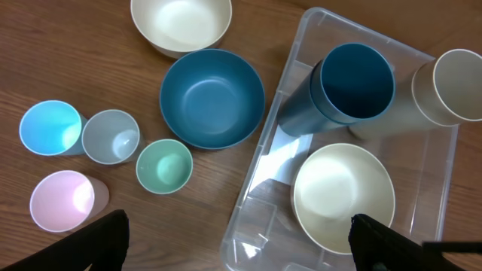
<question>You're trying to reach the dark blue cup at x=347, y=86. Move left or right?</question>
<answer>right</answer>
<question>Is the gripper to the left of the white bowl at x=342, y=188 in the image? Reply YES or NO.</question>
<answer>YES</answer>
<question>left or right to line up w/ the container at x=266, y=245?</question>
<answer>right</answer>
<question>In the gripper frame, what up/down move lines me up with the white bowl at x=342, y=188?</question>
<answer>down: 214 mm</answer>
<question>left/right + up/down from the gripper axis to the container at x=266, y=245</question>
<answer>right: 43 mm; down: 281 mm</answer>
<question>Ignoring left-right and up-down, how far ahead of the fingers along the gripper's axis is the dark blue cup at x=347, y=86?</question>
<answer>258 mm</answer>
